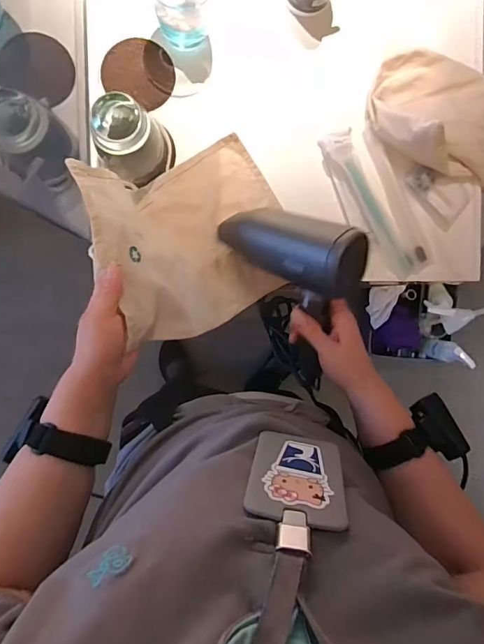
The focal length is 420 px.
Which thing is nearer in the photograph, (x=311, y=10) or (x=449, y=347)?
(x=311, y=10)

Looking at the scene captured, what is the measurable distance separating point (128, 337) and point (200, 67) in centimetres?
38.1

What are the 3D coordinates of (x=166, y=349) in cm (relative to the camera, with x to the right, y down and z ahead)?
(-23.4, 8.7, 129.3)

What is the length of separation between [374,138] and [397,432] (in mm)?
396

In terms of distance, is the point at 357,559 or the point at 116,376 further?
the point at 116,376

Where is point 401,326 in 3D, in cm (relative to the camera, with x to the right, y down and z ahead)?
(46.7, 1.2, 121.6)

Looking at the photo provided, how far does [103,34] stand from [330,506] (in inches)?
24.07

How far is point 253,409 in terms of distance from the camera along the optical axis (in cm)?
40.4

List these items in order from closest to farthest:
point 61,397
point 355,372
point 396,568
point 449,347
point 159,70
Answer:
point 396,568 → point 61,397 → point 355,372 → point 159,70 → point 449,347

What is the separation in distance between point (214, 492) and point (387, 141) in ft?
1.63

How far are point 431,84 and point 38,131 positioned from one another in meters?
0.52

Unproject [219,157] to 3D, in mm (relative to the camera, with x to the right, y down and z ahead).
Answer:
(-30, -222, 557)

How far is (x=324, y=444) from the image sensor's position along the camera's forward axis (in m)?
0.36

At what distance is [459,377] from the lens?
1.23 m

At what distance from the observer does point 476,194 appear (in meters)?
0.59

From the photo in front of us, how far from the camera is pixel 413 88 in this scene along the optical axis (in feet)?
1.89

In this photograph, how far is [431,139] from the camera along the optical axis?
20.05 inches

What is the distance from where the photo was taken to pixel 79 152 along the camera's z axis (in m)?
0.54

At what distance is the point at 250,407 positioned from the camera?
411 millimetres

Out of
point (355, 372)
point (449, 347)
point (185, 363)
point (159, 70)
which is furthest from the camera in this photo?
point (185, 363)

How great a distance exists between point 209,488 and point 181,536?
0.04 metres

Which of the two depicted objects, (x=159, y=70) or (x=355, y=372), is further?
(x=159, y=70)

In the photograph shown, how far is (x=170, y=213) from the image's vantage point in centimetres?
55.5
